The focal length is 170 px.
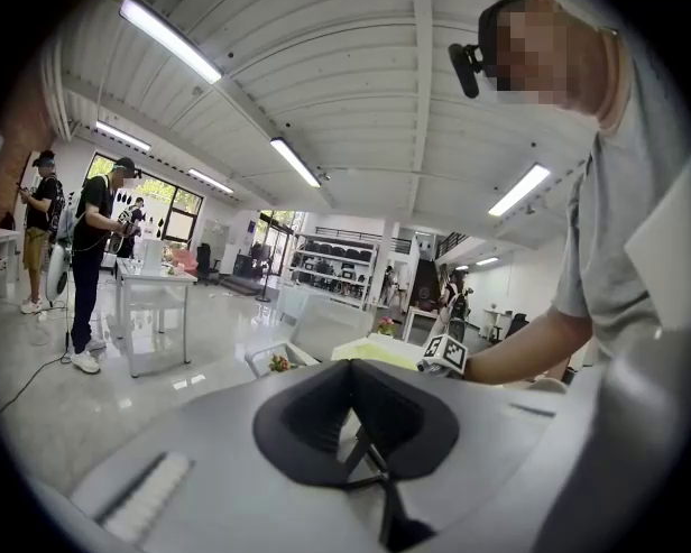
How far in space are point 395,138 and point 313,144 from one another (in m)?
1.211

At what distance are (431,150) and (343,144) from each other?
121.1 cm

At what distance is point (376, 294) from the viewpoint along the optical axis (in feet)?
12.046

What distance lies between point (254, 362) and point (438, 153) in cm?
288.6

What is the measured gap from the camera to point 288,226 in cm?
478.1

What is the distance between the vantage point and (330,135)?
192.3 centimetres

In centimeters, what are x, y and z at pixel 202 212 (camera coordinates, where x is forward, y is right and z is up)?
(380.3, -407.2, 183.4)

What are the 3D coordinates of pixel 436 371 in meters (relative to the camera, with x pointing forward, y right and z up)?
(0.292, 0.186, -0.194)

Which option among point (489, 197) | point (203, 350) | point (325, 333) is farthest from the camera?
point (489, 197)

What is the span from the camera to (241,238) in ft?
15.542

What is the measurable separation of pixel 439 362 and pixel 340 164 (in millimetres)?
3100

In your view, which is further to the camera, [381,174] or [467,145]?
[381,174]

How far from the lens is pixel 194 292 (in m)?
3.034

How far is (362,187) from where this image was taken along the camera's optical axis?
319.9cm

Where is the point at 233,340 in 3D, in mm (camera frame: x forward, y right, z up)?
(1886, -1451, -832)

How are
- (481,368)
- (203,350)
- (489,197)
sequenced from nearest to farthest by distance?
(481,368)
(203,350)
(489,197)

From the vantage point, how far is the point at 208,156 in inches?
95.06

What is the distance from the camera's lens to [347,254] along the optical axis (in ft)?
11.651

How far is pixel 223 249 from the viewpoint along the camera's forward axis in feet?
14.660

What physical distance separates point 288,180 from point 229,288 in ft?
10.999

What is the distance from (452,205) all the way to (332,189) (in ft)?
8.331

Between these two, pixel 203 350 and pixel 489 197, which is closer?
pixel 203 350
